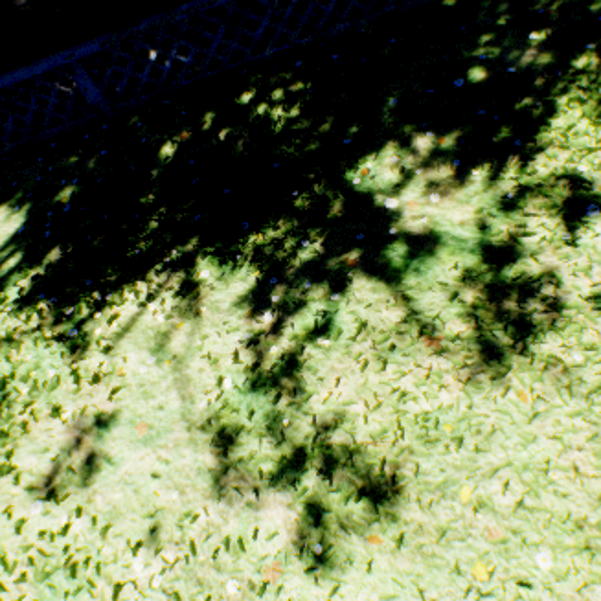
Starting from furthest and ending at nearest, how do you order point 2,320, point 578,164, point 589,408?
point 2,320
point 578,164
point 589,408

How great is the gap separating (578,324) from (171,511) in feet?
10.5

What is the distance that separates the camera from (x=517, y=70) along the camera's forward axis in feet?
19.2

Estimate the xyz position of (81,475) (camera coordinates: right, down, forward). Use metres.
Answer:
(-1.78, 1.39, 4.79)

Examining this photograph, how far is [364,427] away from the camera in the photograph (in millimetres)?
4358

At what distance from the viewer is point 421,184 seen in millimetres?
5406

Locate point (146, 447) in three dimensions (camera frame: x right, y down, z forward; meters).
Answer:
(-1.25, 1.16, 4.76)

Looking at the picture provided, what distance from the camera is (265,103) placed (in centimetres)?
669

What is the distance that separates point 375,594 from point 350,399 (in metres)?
1.24

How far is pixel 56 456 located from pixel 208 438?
136 centimetres

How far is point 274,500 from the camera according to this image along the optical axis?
4.26 metres

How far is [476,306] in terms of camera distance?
15.1 ft

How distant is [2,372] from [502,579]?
4.60 metres

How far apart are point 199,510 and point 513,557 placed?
2.11 meters

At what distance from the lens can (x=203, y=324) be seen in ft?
17.2

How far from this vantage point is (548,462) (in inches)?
154

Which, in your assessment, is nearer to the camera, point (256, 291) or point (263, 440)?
point (263, 440)

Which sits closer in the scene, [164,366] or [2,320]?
[164,366]

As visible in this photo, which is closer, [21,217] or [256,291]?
[256,291]

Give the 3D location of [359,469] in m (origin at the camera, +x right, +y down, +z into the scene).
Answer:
(0.39, 1.15, 4.21)

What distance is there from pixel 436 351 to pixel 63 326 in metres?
3.57

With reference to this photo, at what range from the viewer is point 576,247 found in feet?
15.2

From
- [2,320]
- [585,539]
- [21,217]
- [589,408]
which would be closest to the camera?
[585,539]
